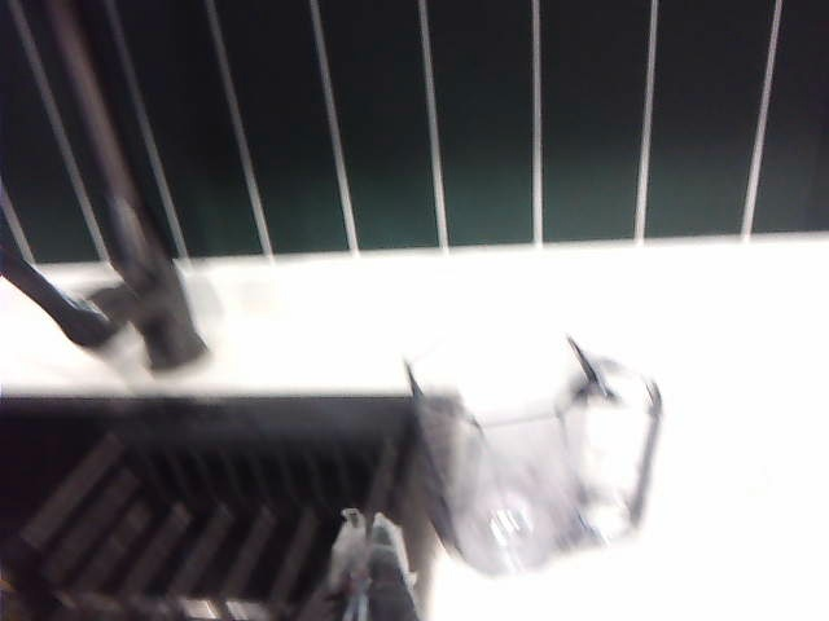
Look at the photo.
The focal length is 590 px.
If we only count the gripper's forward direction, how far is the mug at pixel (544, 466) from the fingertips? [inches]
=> 6.9 inches
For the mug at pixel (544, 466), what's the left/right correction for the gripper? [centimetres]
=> 7.4 centimetres right
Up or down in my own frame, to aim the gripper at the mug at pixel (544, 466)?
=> down
